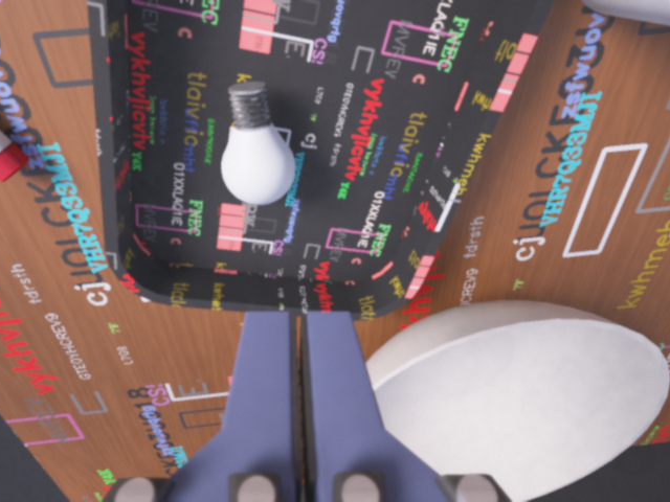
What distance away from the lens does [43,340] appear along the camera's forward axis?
21.8cm

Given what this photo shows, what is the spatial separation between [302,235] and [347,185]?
0.03 meters

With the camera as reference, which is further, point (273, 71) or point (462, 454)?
point (462, 454)

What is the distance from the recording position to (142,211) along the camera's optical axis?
181mm

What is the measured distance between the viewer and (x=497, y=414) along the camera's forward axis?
0.992 ft

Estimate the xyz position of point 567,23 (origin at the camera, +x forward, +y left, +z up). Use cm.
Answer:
(17.1, -8.8, 8.7)

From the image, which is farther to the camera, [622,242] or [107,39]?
[622,242]

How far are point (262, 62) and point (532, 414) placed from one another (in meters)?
0.28

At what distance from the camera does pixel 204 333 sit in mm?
234

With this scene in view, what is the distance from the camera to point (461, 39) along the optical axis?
164 mm

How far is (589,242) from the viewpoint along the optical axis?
24.0 centimetres

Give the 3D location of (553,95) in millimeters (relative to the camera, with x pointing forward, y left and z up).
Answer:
(187, -91, 65)

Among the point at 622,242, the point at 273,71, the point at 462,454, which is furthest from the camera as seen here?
the point at 462,454

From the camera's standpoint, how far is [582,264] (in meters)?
0.25

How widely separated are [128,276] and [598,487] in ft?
2.06

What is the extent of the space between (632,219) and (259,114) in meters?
0.20

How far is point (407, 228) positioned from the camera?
20.9 centimetres
